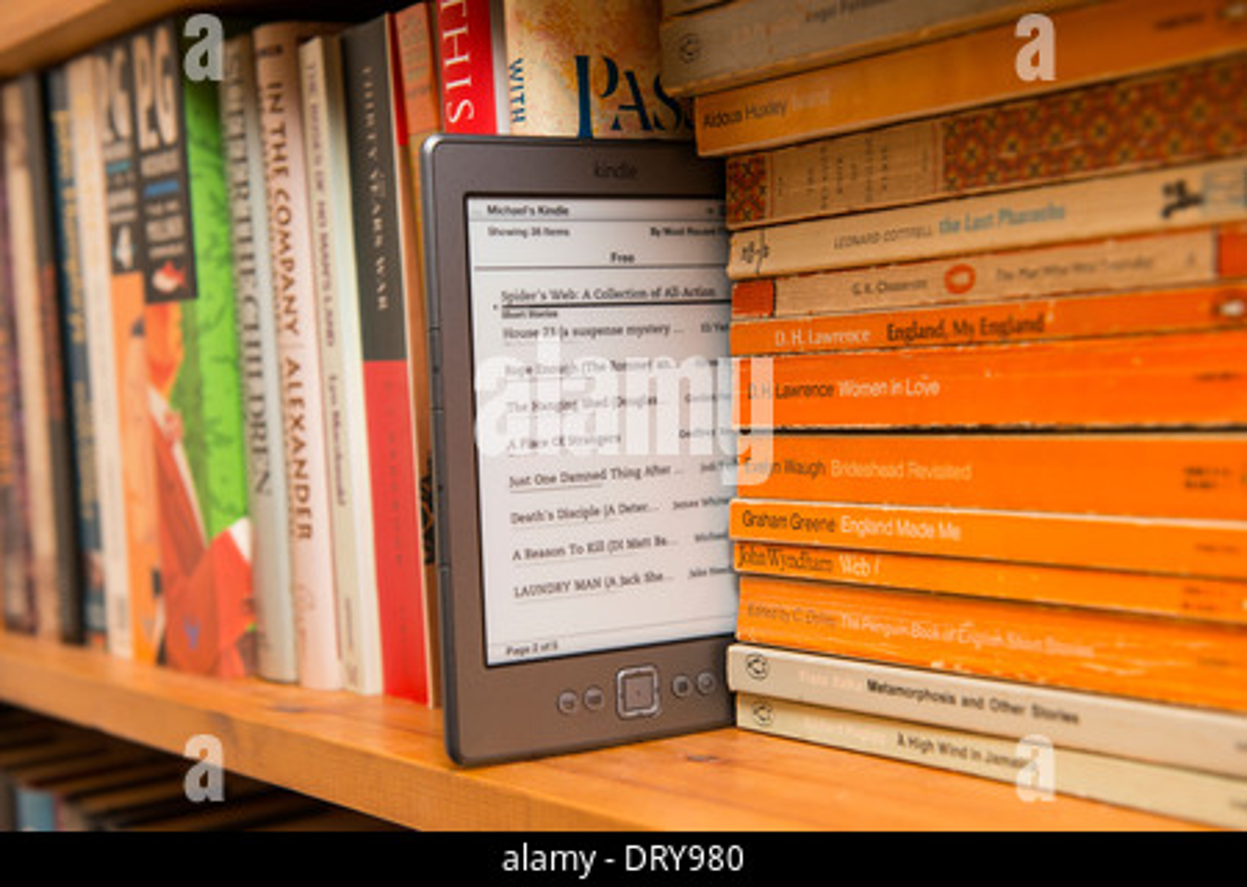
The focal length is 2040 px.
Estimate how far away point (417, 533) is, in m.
0.607
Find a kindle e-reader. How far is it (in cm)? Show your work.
Pixel: (577, 442)
Opposite edges: (572, 142), (588, 747)
Apparent size = √((588 − 572)² + (747 − 142)²) = 605 px
Physical size ≈ 16.2 cm
Distance from the camera = focal length × physical size ÷ apparent size = 2040 × 16.2 ÷ 605 = 54.6 cm
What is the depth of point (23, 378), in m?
0.768
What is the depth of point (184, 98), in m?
0.660
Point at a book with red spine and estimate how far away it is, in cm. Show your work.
Pixel: (392, 347)
Opposite edges: (369, 20), (408, 697)
Apparent size = √((408 − 369)² + (697 − 20)²) = 678 px
Physical size ≈ 20.3 cm
Distance from the camera = focal length × physical size ÷ apparent size = 2040 × 20.3 ÷ 678 = 61.1 cm
